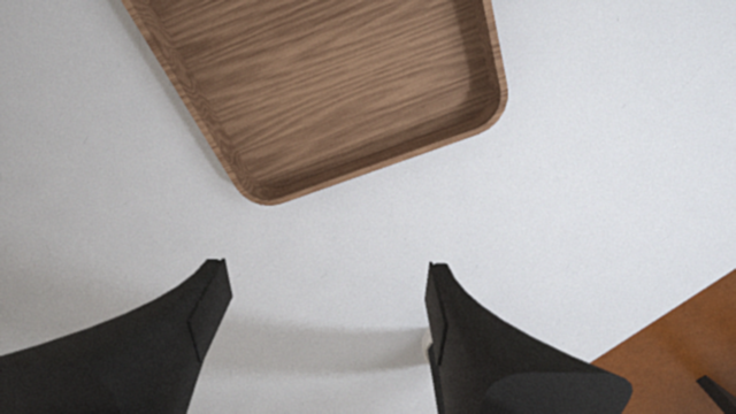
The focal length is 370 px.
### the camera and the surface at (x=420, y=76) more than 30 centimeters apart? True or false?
true

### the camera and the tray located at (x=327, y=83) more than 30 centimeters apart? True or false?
true

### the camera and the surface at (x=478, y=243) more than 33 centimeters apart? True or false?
true

